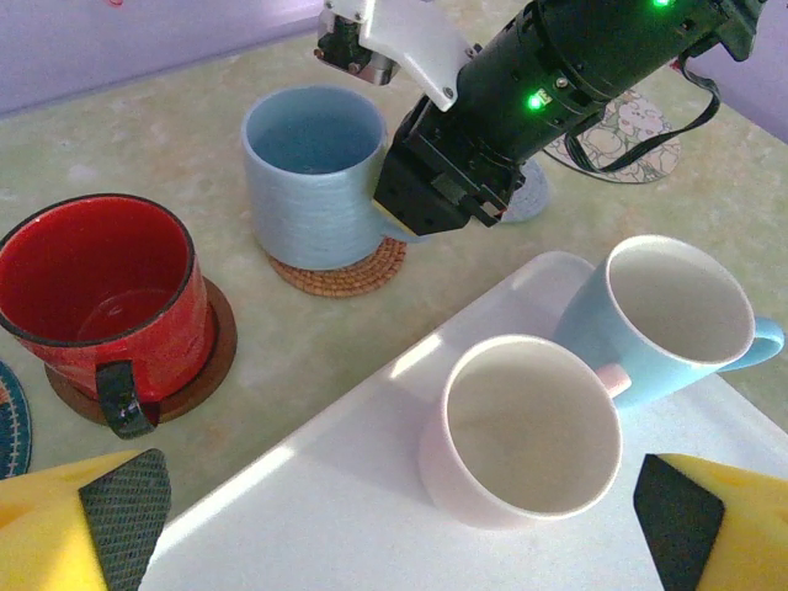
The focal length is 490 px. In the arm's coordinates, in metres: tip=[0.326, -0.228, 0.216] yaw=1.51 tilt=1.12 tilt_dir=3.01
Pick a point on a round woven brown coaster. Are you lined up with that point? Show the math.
Round woven brown coaster: at (351, 275)
Spot straight below the gripper: (345, 559)
Gap right in the picture ≈ -0.009 m
Gap up in the picture ≈ 0.183 m
Picture right, in the arm's axes = (cos(yaw), sin(yaw)) = (cos(1.51), sin(1.51)) = (0.061, 0.998)
Picture up, in the arm's axes = (-sin(yaw), cos(yaw)) = (-0.998, 0.061)
Move = gap right * picture right + gap up * picture up = -0.009 * (0.061, 0.998) + 0.183 * (-0.998, 0.061) = (-0.183, 0.002) m
Target = tip + move = (0.326, -0.228) + (-0.183, 0.002) = (0.143, -0.226) m
Length of the move = sqrt((-0.183)^2 + 0.002^2) = 0.183 m
Lined up (within 0.02 m)? 0.183 >= 0.02, so no
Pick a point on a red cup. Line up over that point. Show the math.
Red cup: at (100, 289)
Spot straight below the gripper: (345, 559)
Gap right in the picture ≈ -0.158 m
Gap up in the picture ≈ 0.135 m
Picture right, in the arm's axes = (cos(yaw), sin(yaw)) = (cos(1.51), sin(1.51)) = (0.061, 0.998)
Picture up, in the arm's axes = (-sin(yaw), cos(yaw)) = (-0.998, 0.061)
Move = gap right * picture right + gap up * picture up = -0.158 * (0.061, 0.998) + 0.135 * (-0.998, 0.061) = (-0.144, -0.149) m
Target = tip + move = (0.326, -0.228) + (-0.144, -0.149) = (0.182, -0.377) m
Length of the move = sqrt((-0.144)^2 + (-0.149)^2) = 0.207 m
Lined up to begin with (within 0.02 m)? 0.207 >= 0.02, so no
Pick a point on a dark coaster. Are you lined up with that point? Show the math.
Dark coaster: at (214, 358)
Spot straight below the gripper: (345, 559)
Gap right in the picture ≈ -0.089 m
Gap up in the picture ≈ 0.106 m
Picture right, in the arm's axes = (cos(yaw), sin(yaw)) = (cos(1.51), sin(1.51)) = (0.061, 0.998)
Picture up, in the arm's axes = (-sin(yaw), cos(yaw)) = (-0.998, 0.061)
Move = gap right * picture right + gap up * picture up = -0.089 * (0.061, 0.998) + 0.106 * (-0.998, 0.061) = (-0.111, -0.082) m
Target = tip + move = (0.326, -0.228) + (-0.111, -0.082) = (0.215, -0.310) m
Length of the move = sqrt((-0.111)^2 + (-0.082)^2) = 0.138 m
Lined up (within 0.02 m)? 0.138 >= 0.02, so no
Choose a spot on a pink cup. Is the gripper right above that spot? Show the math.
Pink cup: at (530, 425)
Spot straight below the gripper: (345, 559)
Gap right in the picture ≈ 0.095 m
Gap up in the picture ≈ 0.064 m
Picture right, in the arm's axes = (cos(yaw), sin(yaw)) = (cos(1.51), sin(1.51)) = (0.061, 0.998)
Picture up, in the arm's axes = (-sin(yaw), cos(yaw)) = (-0.998, 0.061)
Move = gap right * picture right + gap up * picture up = 0.095 * (0.061, 0.998) + 0.064 * (-0.998, 0.061) = (-0.058, 0.099) m
Target = tip + move = (0.326, -0.228) + (-0.058, 0.099) = (0.268, -0.129) m
Length of the move = sqrt((-0.058)^2 + 0.099^2) = 0.115 m
Lined up (within 0.02 m)? 0.115 >= 0.02, so no
